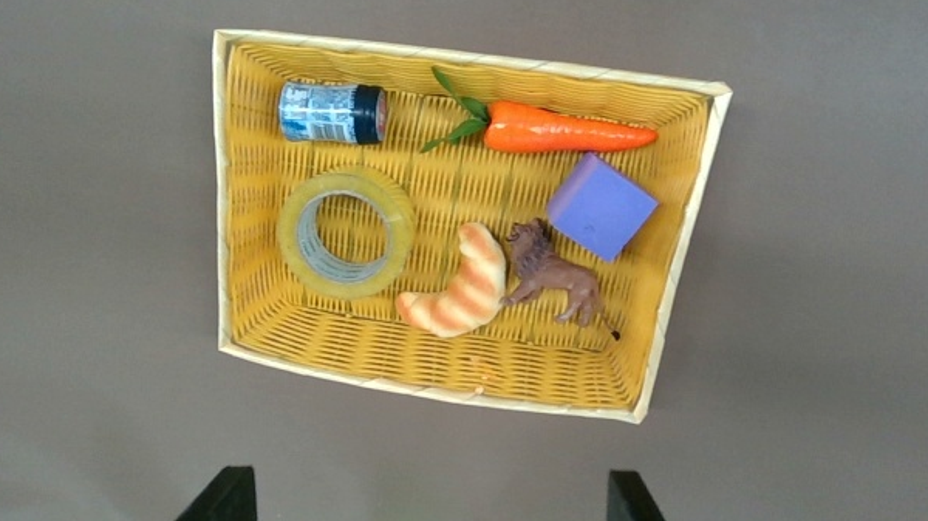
Next target the tape located at column 330, row 275: what gripper-frame move gets the fingertips there, in cm?
Answer: left: 11.4 / up: 1.0 / forward: 36.4
Based on the hand-eye camera, up or down to aim at the orange carrot toy located at column 520, row 129?
Answer: up
vertical distance from gripper axis to the dark can located at column 347, row 113 (tool frame), in cm?
Answer: up: 14.4
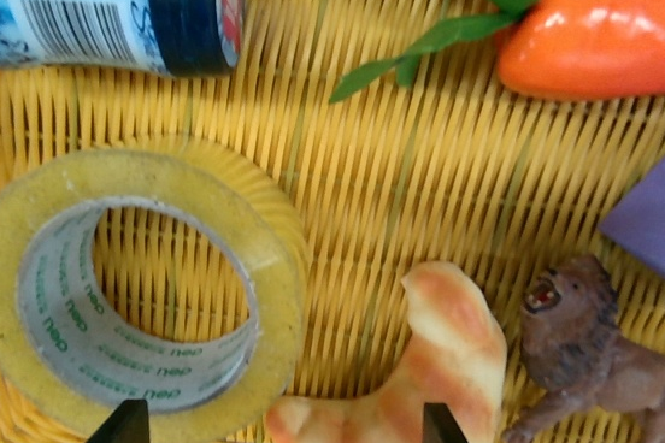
Next target the orange carrot toy located at column 605, row 28: what gripper-frame move gets the fingertips there, in cm?
Answer: right: 9.4 / up: 12.5 / back: 1.5
Based on the hand-eye camera, up or down to aim at the yellow basket located at column 484, row 178?
Answer: up
vertical distance from gripper axis to the tape located at column 57, row 338 (tool frame), in cm?
Answer: up: 2.4
